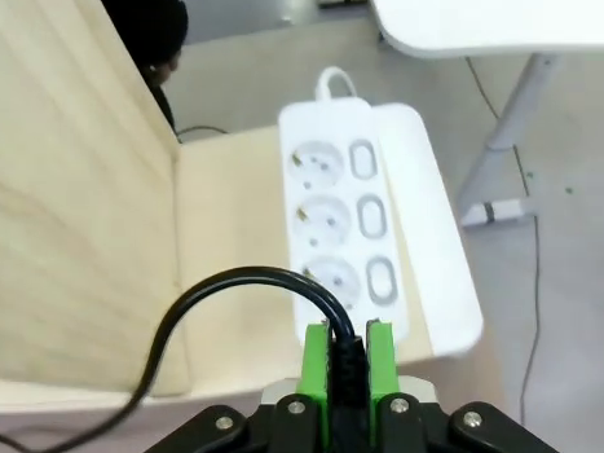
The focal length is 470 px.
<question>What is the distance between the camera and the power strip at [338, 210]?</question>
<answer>Approximately 29.7 cm.</answer>
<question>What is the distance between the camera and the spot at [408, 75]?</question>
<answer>Approximately 155.5 cm.</answer>
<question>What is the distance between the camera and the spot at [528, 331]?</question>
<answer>Approximately 120.1 cm.</answer>
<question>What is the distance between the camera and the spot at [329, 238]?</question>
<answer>Approximately 29.1 cm.</answer>
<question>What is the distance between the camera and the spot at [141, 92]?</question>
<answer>Approximately 29.2 cm.</answer>
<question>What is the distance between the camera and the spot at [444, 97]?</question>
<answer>Approximately 151.1 cm.</answer>
